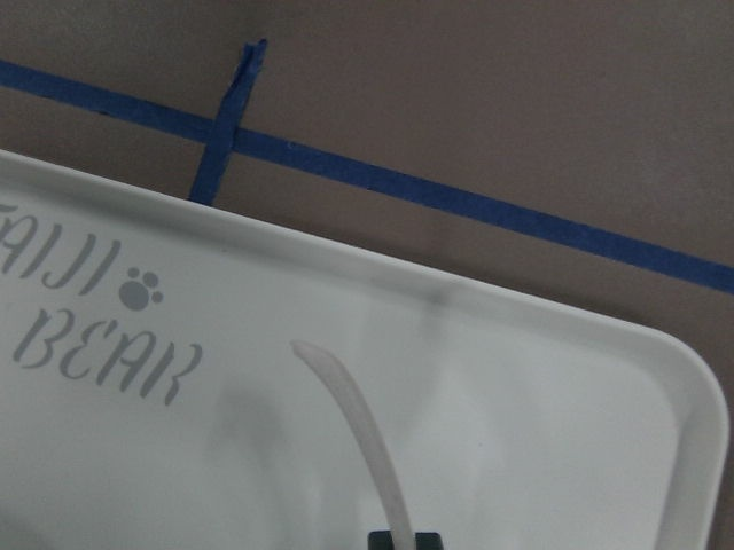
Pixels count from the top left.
> Check whether the distance from the camera to the surface at column 438, row 252 exceeds 40 centimetres.
no
> Check whether the distance from the camera to the surface at column 24, row 211 exceeds 50 centimetres.
no
> Check whether the distance from the camera to the surface at column 496, row 354 exceeds 8 centimetres.
yes
